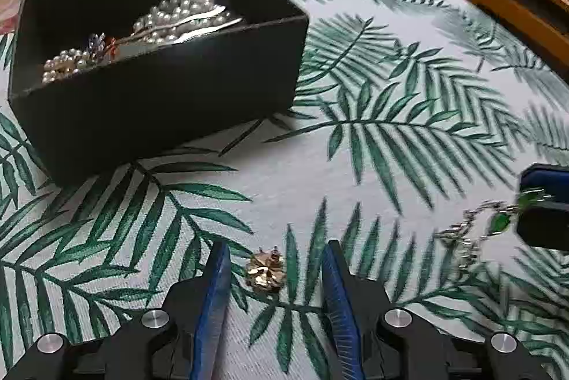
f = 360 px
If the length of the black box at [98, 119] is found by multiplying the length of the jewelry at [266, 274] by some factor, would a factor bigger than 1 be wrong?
No
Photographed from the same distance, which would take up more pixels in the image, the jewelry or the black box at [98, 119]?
The black box
